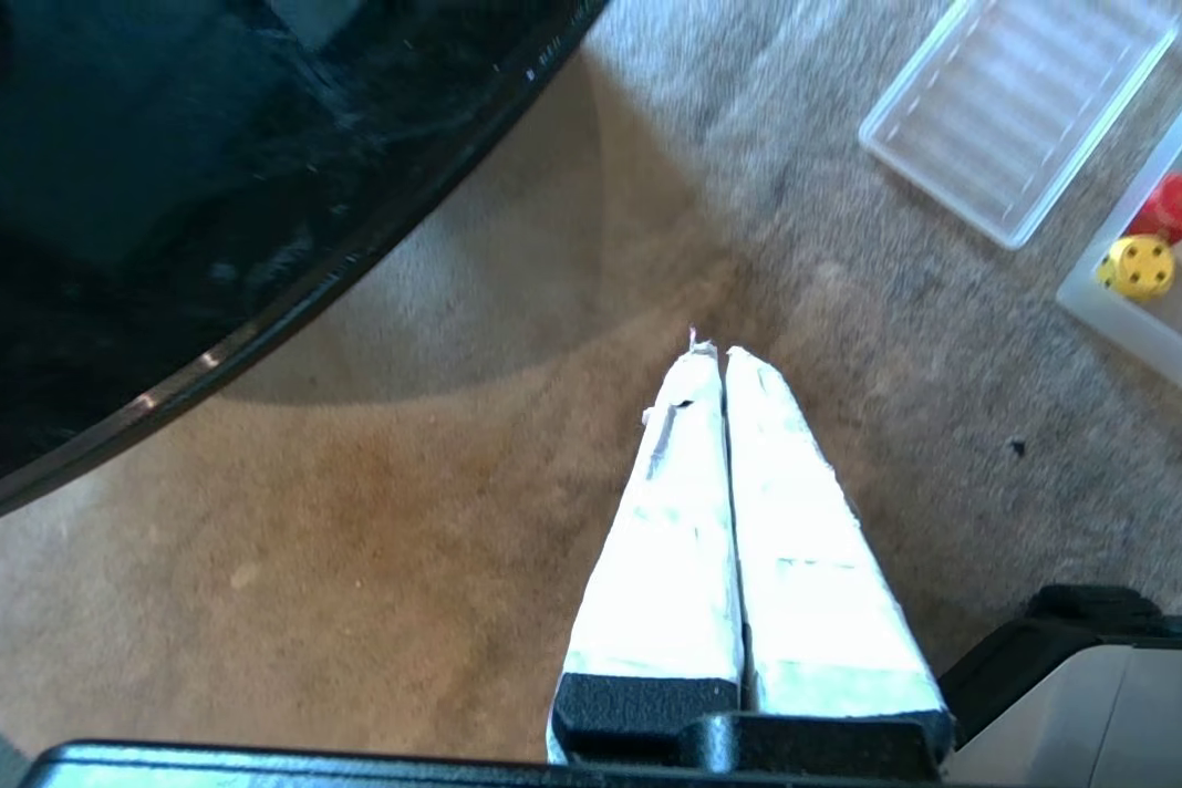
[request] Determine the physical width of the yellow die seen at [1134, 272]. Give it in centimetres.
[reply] 5.8 cm
